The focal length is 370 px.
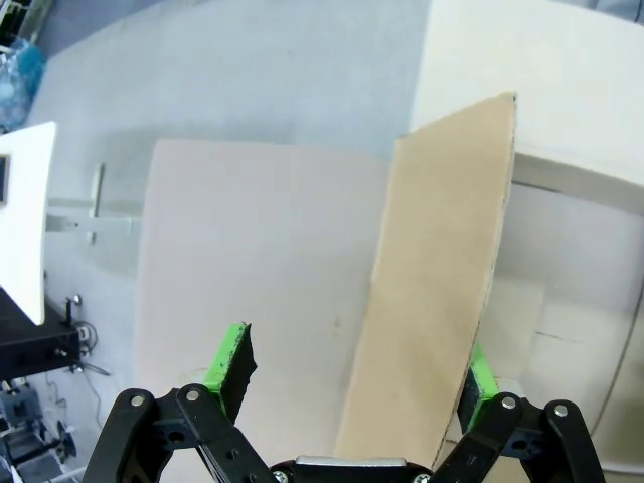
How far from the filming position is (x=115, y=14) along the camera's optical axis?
77.74 inches

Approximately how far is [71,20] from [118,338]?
2.94m

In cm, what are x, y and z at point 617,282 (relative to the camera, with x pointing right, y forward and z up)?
(25.6, 24.2, -3.1)

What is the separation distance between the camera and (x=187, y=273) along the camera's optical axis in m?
0.44

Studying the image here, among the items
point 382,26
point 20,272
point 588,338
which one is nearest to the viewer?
point 588,338

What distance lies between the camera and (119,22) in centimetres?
193.8

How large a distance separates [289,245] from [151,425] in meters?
0.30

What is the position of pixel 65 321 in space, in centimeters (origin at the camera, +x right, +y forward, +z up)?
(-172.4, 199.2, -50.3)

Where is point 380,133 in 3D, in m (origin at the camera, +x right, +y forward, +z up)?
(0.203, 1.216, 0.394)

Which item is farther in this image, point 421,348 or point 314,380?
point 314,380

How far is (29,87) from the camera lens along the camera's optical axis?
2442 millimetres

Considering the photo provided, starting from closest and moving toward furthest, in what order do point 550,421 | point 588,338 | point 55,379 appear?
1. point 550,421
2. point 588,338
3. point 55,379

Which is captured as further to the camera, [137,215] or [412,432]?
[137,215]

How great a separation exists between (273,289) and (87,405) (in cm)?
259.8

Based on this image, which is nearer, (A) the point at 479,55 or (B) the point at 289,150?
(A) the point at 479,55

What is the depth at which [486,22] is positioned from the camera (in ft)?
0.93

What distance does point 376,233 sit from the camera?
34.1cm

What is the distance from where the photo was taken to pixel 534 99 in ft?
0.88

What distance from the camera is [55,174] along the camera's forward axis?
2.21 meters

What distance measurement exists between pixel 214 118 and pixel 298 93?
42.8 centimetres

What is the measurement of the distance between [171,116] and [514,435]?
1.90m

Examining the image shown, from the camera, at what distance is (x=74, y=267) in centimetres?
203.9

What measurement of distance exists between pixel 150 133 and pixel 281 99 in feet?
2.67
